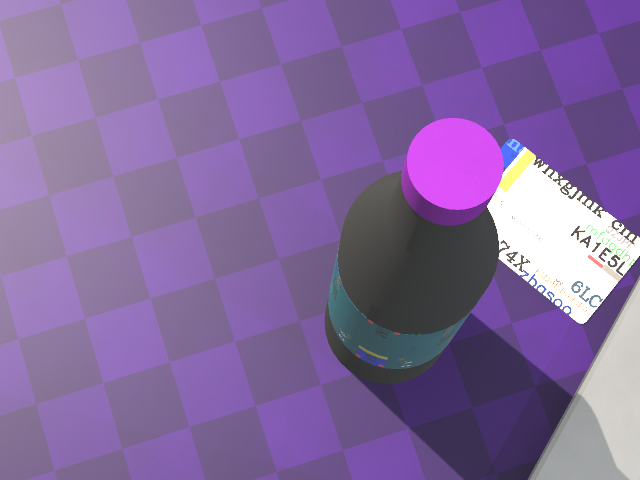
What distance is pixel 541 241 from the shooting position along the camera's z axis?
0.64 meters

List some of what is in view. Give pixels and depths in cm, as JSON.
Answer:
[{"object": "card", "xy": [558, 235], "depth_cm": 63.7}]

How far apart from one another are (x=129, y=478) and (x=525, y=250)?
0.716ft

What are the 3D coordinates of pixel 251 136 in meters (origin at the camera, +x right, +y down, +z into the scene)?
(-0.034, -0.051, 0.646)

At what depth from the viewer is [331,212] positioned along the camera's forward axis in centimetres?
63.7

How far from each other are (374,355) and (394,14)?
0.20 metres

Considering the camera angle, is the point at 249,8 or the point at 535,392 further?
the point at 249,8

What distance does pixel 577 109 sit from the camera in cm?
65.7

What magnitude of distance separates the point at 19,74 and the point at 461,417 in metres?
0.28

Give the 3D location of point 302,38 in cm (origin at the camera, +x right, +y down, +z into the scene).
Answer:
(-0.9, -10.2, 66.1)

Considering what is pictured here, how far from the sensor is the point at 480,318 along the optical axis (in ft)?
2.05

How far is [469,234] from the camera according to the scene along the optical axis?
435mm

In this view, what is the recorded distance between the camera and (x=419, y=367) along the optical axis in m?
0.59

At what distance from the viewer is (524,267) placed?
632 mm

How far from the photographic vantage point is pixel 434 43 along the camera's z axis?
66.3cm

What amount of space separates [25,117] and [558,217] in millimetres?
268

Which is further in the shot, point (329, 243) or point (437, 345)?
point (329, 243)
